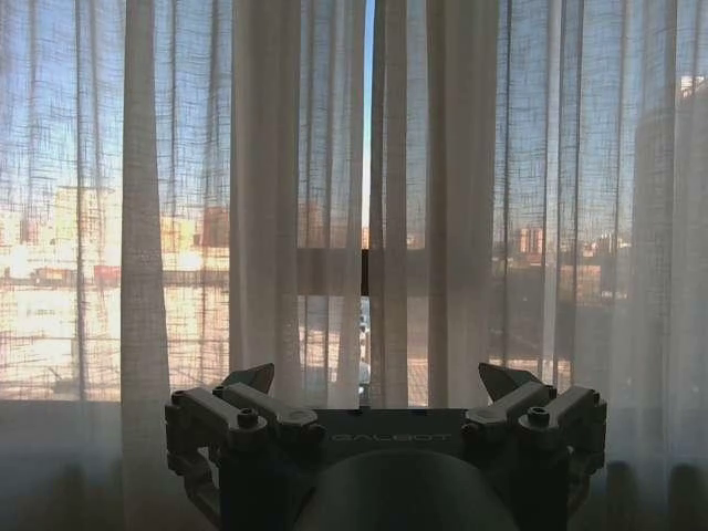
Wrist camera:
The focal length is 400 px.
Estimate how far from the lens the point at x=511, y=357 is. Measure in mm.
747

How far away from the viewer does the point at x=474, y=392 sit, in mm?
725

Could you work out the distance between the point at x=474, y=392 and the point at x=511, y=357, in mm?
99

